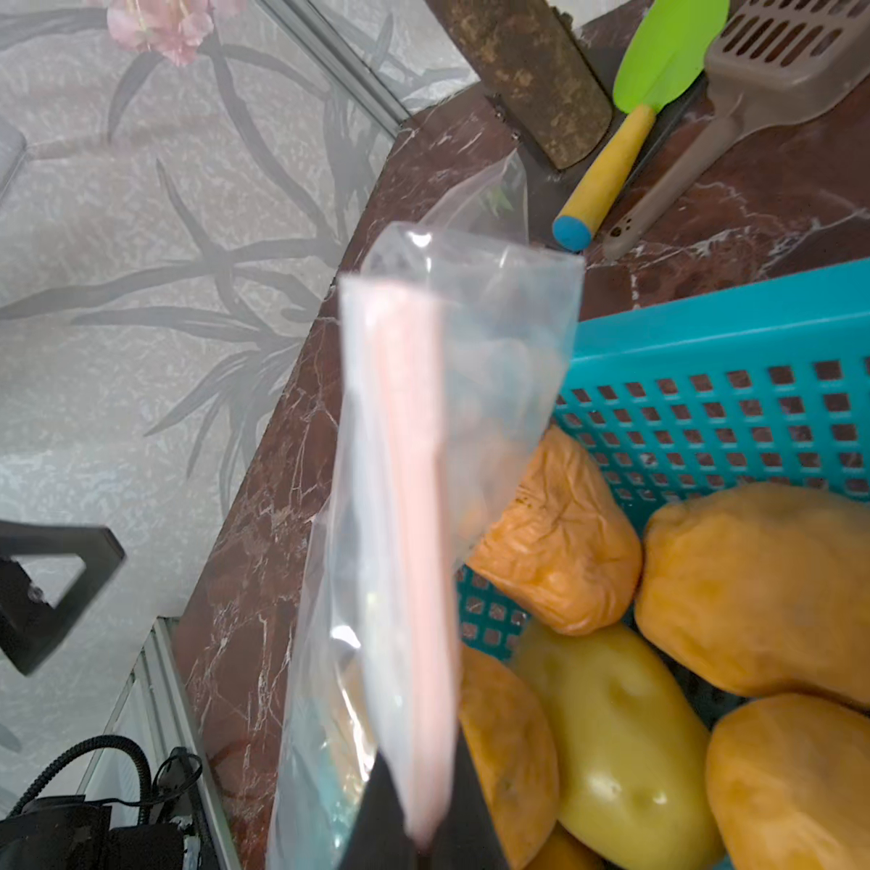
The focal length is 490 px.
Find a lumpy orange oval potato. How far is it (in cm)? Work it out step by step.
Position in the image: (557, 551)
Edges: (529, 612), (607, 485)
Apparent span = √((607 - 529)² + (612 - 485)²) = 149 px
Real span ≈ 5.4 cm
Distance from the camera = focal length × real span / apparent span = 490 × 5.4 / 149 = 17.8 cm
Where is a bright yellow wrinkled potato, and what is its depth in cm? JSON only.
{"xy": [794, 593], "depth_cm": 14.4}
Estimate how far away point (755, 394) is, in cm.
15.1
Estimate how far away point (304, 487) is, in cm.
50.2
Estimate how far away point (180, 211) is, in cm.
58.7
